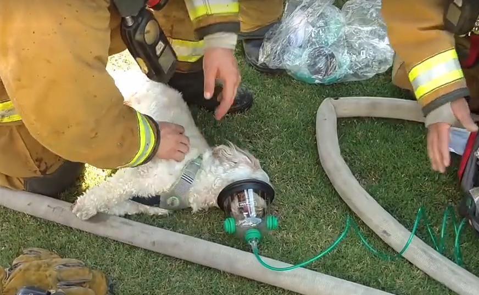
nearest to cam (the dog harness|the coat sleeve cuff near (445,99)) = coat sleeve cuff
the oxygen mask near (248,209) ↔ the white dog near (166,170) distance (m) = 0.24
depth difference (the spot at pixel (306,51) farther than the white dog near (166,170)) (m) = 0.40
measured depth of the spot at pixel (179,242) (m) = 2.27
the spot at pixel (306,51)–the dog harness near (176,190) distance (m) = 0.67
the oxygen mask near (248,209) depth value (m) = 2.26
the spot at pixel (471,200) or the spot at pixel (312,113) nearer camera = spot at pixel (471,200)
Euclidean the spot at pixel (471,200)–the coat sleeve cuff near (445,99) (m) = 0.33
